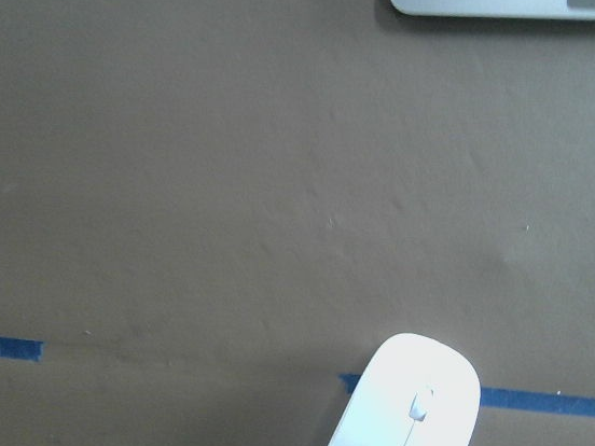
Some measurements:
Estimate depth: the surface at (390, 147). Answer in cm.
Approximately 24.3 centimetres.
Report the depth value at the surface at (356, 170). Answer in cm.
24.4 centimetres.
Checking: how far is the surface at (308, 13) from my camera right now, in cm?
Estimated at 24.2 centimetres.
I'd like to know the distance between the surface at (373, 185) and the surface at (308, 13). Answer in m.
Straight line: 0.088 metres.
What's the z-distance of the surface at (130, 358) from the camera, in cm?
Somewhere near 24.5 centimetres.
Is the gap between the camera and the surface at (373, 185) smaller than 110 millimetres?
No
